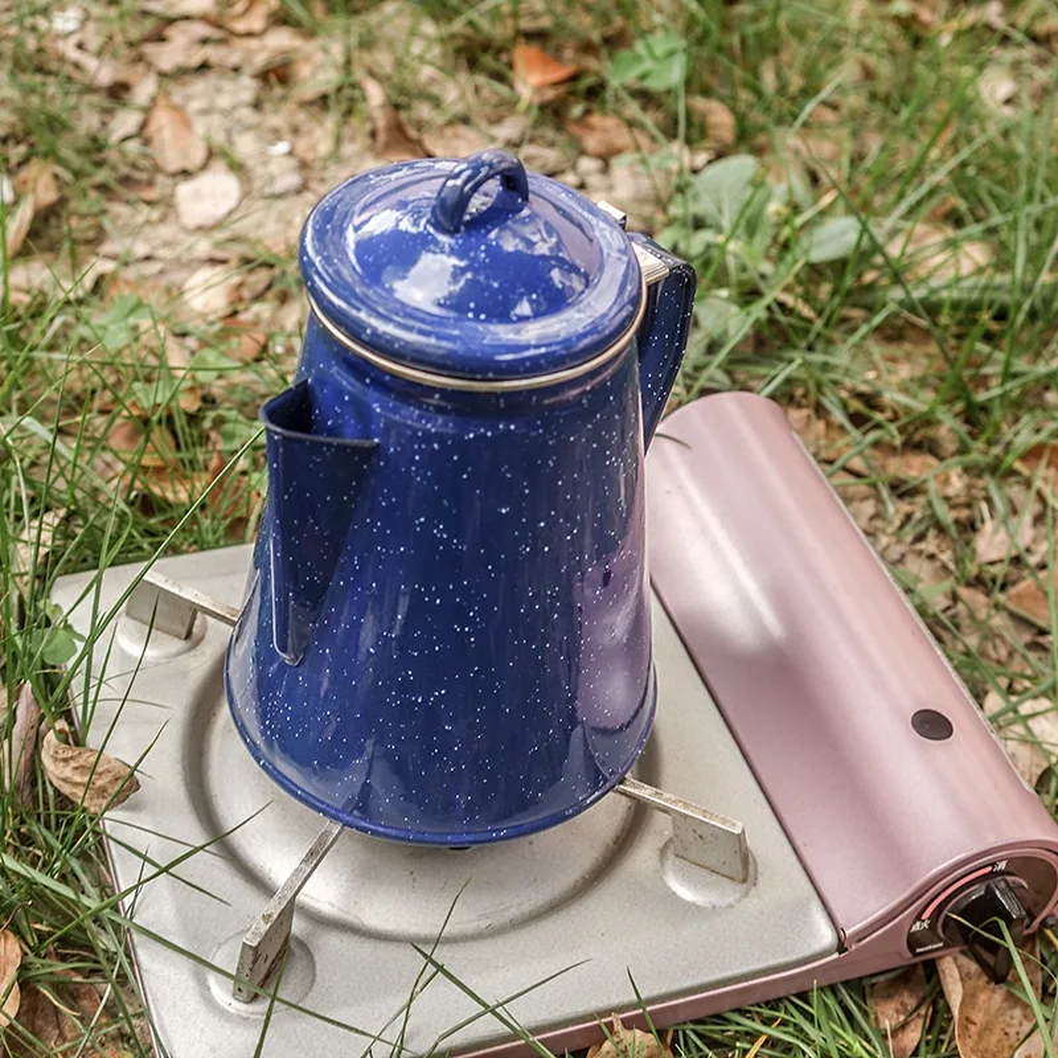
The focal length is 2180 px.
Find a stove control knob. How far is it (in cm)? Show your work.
Pixel: (984, 925)
Edge pixels: (981, 882), (996, 983)
Size in pixels = sqrt((996 - 981)^2 + (983 - 882)^2) = 102 px
Actual size: about 3.8 cm
Depth = focal length * actual size / size in pixels = 2180 * 3.8 / 102 = 81.2 cm
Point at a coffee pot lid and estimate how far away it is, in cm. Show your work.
Pixel: (470, 270)
Edge pixels: (303, 246), (639, 294)
Size in pixels = sqrt((639 - 303)^2 + (294 - 246)^2) = 339 px
Actual size: about 10.2 cm
Depth = focal length * actual size / size in pixels = 2180 * 10.2 / 339 = 65.6 cm
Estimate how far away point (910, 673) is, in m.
0.856
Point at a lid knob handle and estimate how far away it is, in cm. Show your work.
Pixel: (472, 183)
Edge pixels: (430, 216), (517, 159)
Size in pixels = sqrt((517 - 430)^2 + (216 - 159)^2) = 104 px
Actual size: about 3.1 cm
Depth = focal length * actual size / size in pixels = 2180 * 3.1 / 104 = 65.0 cm
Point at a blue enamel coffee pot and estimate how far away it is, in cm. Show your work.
Pixel: (459, 505)
Edge pixels: (417, 839), (501, 156)
Size in pixels = sqrt((501 - 417)^2 + (839 - 156)^2) = 688 px
Actual size: about 21.7 cm
Depth = focal length * actual size / size in pixels = 2180 * 21.7 / 688 = 68.8 cm
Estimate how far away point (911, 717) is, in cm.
84.0
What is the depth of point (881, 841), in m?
0.811
